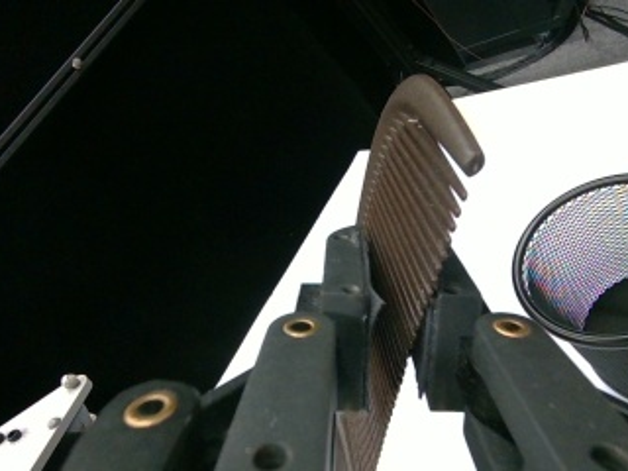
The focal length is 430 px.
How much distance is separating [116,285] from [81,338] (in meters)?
0.149

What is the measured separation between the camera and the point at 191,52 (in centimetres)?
117.5

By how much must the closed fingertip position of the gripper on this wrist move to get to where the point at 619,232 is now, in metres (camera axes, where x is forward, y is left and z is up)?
(0.113, -0.153, 0.008)

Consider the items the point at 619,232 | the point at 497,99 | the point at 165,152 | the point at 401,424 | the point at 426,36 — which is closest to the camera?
the point at 619,232

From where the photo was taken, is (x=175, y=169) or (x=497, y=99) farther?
(x=175, y=169)

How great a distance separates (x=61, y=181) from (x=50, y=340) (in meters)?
0.379

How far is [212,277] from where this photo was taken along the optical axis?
1272 millimetres

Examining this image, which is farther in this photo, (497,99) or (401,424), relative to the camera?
(497,99)

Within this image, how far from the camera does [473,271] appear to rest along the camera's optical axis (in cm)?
35.6

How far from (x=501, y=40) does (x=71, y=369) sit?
1711mm

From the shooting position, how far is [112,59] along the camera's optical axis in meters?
1.065

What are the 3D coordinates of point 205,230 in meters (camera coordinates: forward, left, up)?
(1.245, 0.308, 0.014)

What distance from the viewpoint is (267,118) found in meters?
1.337

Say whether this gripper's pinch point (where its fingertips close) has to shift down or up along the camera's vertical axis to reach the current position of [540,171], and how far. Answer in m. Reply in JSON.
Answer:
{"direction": "up", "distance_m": 0.063}

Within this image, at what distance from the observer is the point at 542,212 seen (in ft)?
0.720

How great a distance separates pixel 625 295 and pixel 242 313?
1.180 metres

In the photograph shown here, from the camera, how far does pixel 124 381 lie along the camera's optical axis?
116.5 cm

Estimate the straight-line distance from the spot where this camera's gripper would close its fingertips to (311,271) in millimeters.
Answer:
432

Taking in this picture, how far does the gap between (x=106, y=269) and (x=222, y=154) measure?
437 mm

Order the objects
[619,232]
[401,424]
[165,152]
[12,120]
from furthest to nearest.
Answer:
[165,152]
[12,120]
[401,424]
[619,232]

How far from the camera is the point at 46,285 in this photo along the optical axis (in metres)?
1.045

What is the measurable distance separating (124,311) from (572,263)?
112.5 cm

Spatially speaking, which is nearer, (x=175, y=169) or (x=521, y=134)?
(x=521, y=134)

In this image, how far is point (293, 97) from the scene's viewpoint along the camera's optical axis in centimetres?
138.7

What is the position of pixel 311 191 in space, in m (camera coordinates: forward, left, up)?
(1.458, 0.007, 0.150)

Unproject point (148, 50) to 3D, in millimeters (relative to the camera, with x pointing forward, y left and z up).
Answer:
(1110, 418, 471)

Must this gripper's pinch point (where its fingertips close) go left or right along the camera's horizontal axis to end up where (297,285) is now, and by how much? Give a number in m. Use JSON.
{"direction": "left", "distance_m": 0.038}
